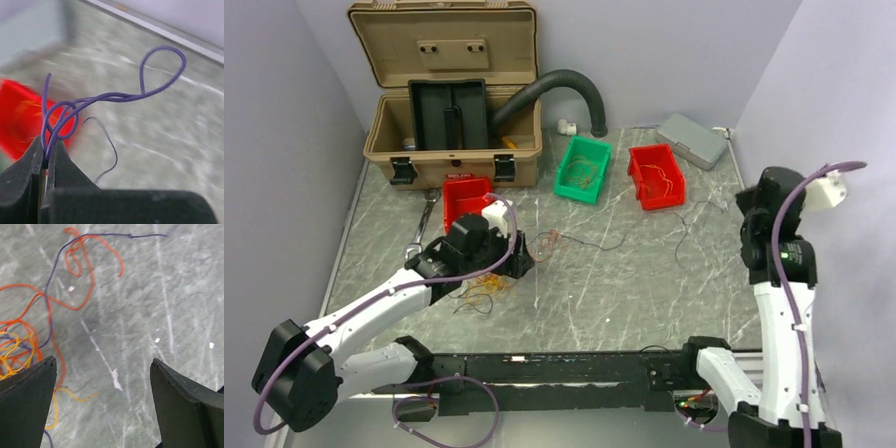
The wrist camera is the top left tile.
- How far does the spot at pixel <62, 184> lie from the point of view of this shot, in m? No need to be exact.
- 0.08 m
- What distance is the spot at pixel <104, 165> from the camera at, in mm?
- 474 mm
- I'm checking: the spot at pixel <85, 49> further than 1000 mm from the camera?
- No
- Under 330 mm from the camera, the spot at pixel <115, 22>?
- No
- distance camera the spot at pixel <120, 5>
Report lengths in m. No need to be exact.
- 0.55 m
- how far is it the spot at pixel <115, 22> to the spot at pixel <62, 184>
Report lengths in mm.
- 491 mm
